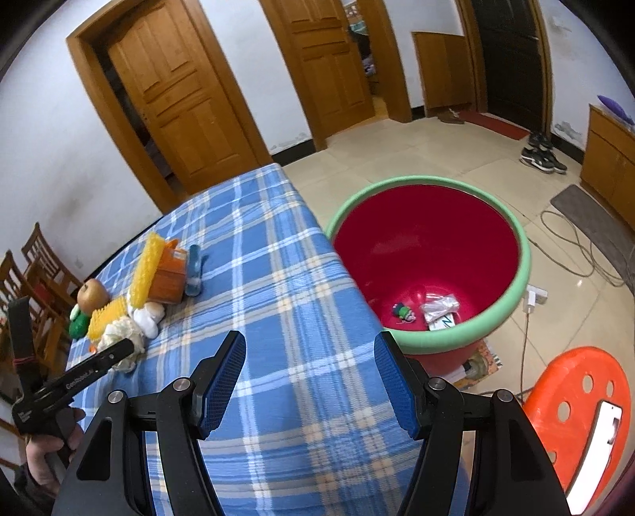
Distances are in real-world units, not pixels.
Prompt: Give me the direct distance from the spot at column 259, row 229 to the spot at column 206, row 108.
Response: 6.1 feet

Prompt: Give me the direct distance from the spot at column 330, row 161 to the spot at column 501, row 177.
Response: 3.8 feet

Prompt: Give me the direct distance from the spot at column 300, row 109 to the spot at column 362, row 278.
Response: 5.4 feet

Prompt: i need the depth for the spot at column 362, row 278
Response: 1.3 feet

Prompt: the depth at the spot at column 110, row 257?
Response: 5.6 feet

Prompt: How big is the depth gap between the spot at column 501, row 177 and the spot at column 259, row 229?
Response: 2.3 feet

Prompt: How far from the camera would you say the spot at column 300, row 109 is?
Response: 5.0 feet

